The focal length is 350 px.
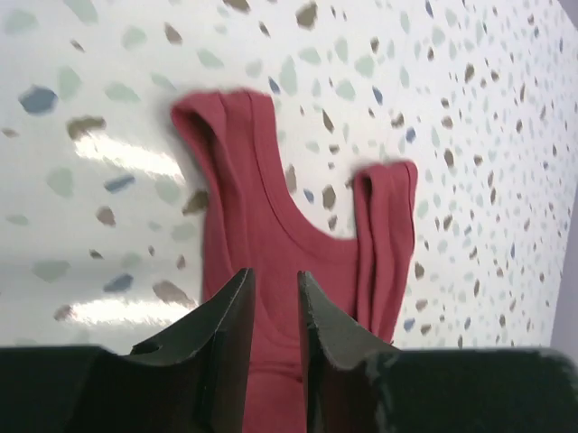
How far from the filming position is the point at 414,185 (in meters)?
0.323

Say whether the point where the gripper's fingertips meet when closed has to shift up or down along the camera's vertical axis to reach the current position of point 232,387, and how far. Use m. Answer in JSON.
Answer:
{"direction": "down", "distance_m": 0.023}

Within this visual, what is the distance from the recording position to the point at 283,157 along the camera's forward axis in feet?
0.850

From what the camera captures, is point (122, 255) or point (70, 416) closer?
point (70, 416)

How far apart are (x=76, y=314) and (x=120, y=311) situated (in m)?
0.022

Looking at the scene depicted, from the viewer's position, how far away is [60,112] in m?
0.178

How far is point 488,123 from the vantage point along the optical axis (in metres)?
0.426

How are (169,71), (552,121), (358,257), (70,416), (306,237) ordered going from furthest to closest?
(552,121), (358,257), (306,237), (169,71), (70,416)

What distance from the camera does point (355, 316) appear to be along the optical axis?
1.015 ft

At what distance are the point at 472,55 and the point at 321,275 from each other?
1.031ft

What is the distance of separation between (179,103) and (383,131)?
19.2 centimetres

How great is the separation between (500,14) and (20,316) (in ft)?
1.798

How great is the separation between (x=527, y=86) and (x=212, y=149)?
0.480 metres

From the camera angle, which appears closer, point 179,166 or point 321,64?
point 179,166

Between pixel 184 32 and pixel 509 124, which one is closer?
pixel 184 32

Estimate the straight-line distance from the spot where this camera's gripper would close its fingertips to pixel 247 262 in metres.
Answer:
0.094

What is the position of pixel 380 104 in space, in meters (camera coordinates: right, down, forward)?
(0.077, -0.103, 0.314)

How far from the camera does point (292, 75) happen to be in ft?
0.845

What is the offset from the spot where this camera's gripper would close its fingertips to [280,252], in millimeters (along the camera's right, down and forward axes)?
(-2, -1, 108)

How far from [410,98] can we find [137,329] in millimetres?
303

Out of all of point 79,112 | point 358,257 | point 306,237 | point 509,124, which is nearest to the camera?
point 79,112

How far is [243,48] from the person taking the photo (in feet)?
0.767

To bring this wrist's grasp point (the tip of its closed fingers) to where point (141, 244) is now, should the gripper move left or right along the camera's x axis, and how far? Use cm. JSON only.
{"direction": "left", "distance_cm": 8.2}

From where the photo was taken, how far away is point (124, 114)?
196mm

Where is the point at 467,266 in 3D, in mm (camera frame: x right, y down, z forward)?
(209, 57, 425)

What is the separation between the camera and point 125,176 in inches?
7.82

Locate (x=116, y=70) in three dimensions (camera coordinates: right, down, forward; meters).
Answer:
(-0.098, -0.082, 0.192)
